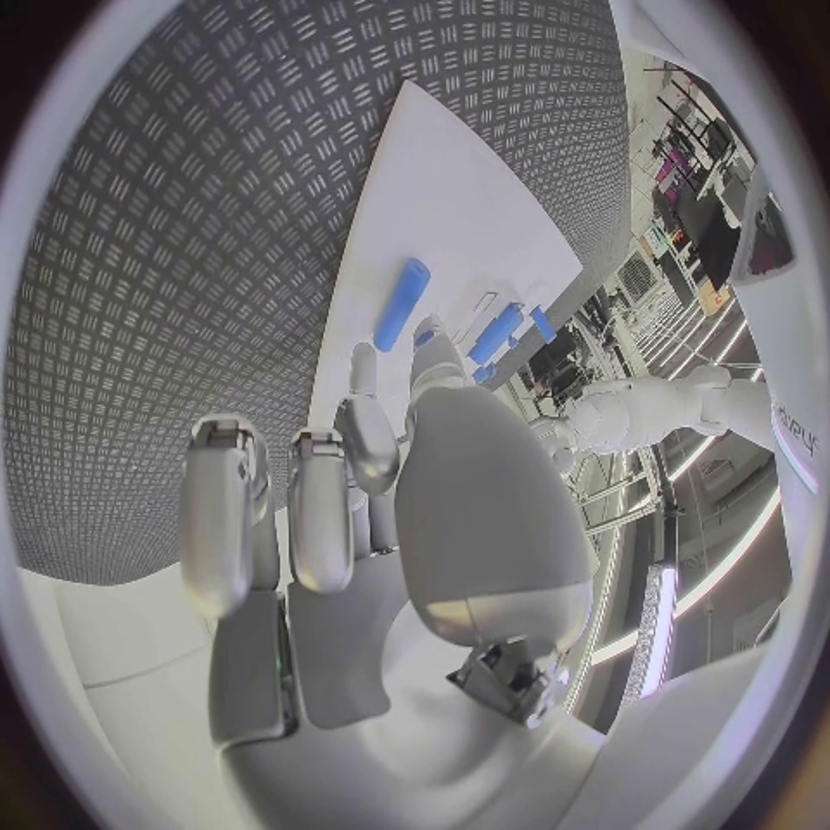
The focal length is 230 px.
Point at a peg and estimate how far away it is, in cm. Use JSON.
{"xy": [402, 303], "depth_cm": 13.1}
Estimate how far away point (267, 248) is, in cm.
7.7
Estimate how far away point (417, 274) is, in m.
0.12
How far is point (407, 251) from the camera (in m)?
0.12
